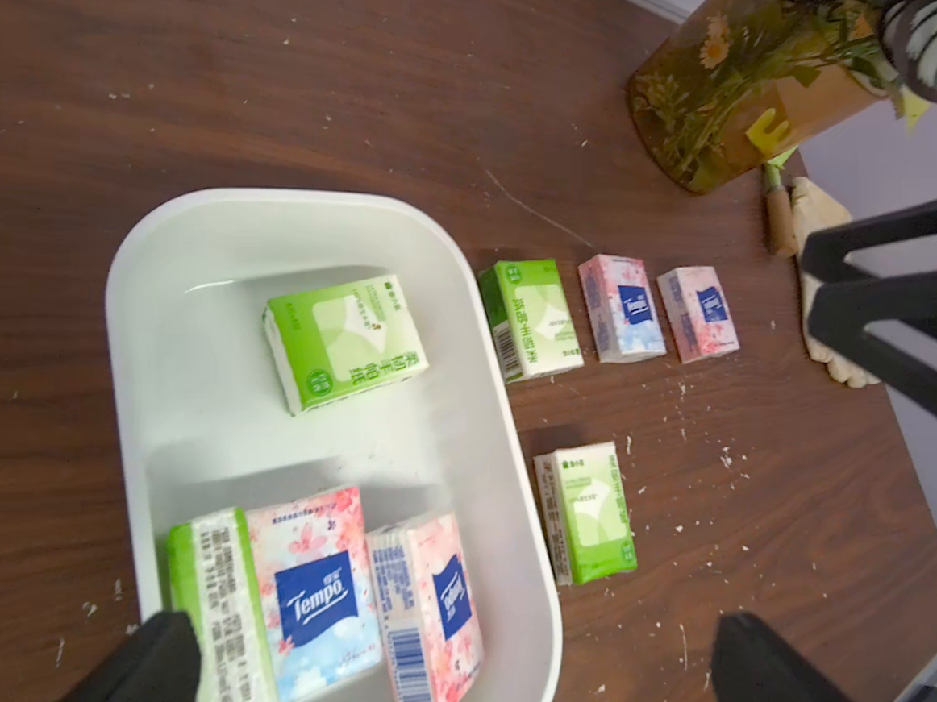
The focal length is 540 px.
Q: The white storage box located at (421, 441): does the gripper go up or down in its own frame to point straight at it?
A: You'd move down.
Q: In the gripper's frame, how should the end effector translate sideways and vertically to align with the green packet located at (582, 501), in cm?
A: Move 7.1 cm right and 15.7 cm down.
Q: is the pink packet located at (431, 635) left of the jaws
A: Yes.
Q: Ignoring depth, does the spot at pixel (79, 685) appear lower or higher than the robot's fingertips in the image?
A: In the image, the spot at pixel (79, 685) appears lower than the robot's fingertips.
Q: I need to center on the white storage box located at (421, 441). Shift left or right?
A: That's left.
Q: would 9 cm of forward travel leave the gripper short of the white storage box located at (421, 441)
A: Yes.
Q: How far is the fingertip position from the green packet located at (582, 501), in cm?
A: Around 25.4 cm, I'd say.
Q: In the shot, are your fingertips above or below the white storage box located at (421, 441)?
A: The fingertips appear below the white storage box located at (421, 441) in the shot.
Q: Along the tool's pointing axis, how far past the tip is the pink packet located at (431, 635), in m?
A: 0.090 m more.
